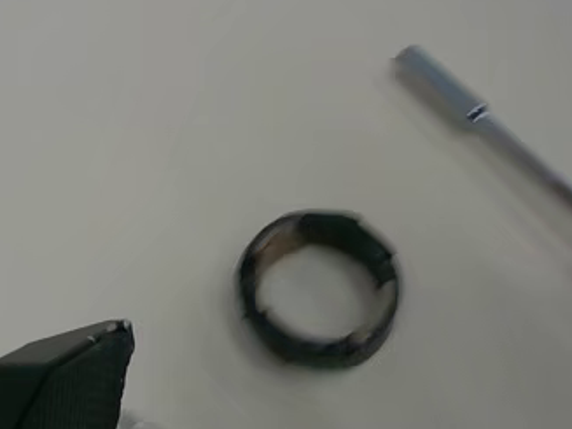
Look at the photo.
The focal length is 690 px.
1. In the real world, how wide is the black tape roll? Tell me briefly.
Probably around 0.044 meters.
2. Find the distance between the black tape roll and the camera. Tell me briefly.
Somewhere near 0.199 meters.
